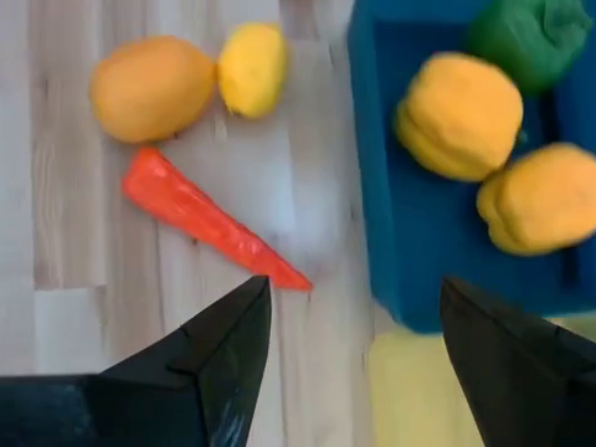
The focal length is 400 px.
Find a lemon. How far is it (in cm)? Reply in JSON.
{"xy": [251, 68], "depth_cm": 25.9}
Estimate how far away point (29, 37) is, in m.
0.273
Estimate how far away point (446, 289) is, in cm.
10.2
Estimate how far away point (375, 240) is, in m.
0.274
